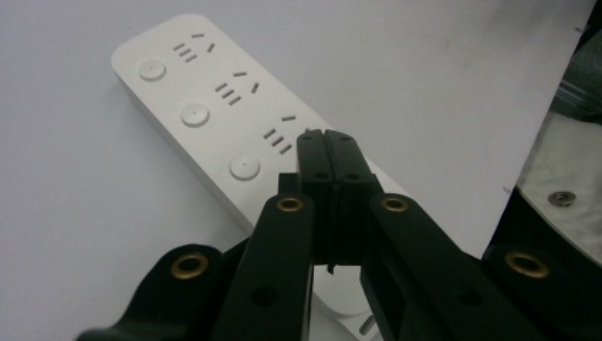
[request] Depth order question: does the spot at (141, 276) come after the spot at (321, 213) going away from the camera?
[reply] Yes.
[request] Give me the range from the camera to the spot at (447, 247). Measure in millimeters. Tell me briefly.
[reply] It's 62 millimeters away.
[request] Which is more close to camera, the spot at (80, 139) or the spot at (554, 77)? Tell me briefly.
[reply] Pretty sure it's the spot at (80, 139).
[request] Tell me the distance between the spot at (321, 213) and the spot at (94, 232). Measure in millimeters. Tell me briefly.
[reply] Approximately 148 millimeters.
